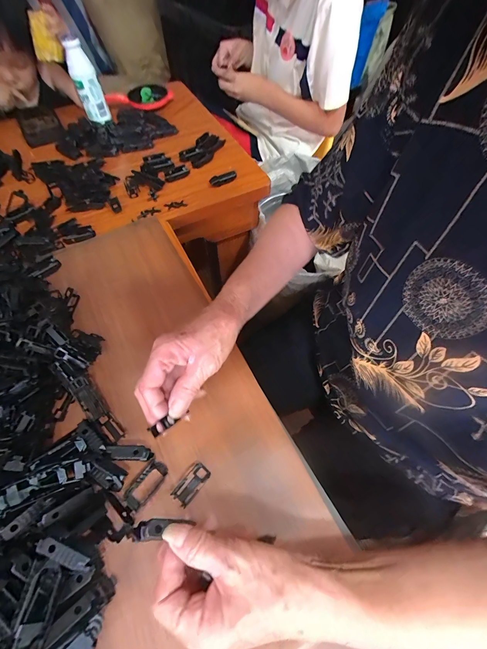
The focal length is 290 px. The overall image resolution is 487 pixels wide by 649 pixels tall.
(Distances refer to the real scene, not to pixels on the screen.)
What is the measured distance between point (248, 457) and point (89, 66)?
2.624 ft

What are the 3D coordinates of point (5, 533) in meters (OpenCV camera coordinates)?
(-0.198, 0.175, 0.242)

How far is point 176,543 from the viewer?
215mm

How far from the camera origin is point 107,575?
264 mm

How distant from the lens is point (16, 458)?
0.278 meters

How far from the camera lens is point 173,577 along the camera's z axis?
0.209 meters

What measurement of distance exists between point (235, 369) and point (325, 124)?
0.813 m

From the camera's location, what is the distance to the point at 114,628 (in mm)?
248

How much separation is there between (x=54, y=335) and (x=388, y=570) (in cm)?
39.9

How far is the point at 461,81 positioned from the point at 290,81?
0.762 metres

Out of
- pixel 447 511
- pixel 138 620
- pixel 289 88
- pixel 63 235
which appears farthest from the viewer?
pixel 289 88

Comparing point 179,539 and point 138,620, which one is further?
point 138,620

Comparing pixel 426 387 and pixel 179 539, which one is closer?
pixel 179 539

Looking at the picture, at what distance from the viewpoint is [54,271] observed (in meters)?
0.440

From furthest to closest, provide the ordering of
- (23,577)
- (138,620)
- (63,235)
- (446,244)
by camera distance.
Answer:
(63,235) → (138,620) → (23,577) → (446,244)

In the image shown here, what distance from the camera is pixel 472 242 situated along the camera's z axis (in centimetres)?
19.0

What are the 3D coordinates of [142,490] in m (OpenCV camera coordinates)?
(-0.103, 0.171, 0.296)

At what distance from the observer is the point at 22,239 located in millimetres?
444

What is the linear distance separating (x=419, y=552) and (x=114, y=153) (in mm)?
759

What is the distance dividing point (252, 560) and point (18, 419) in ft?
0.877

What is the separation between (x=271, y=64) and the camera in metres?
0.818

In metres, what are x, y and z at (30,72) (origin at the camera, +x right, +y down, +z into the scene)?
(-0.467, -0.553, 0.634)

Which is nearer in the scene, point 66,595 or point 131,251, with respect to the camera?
point 66,595
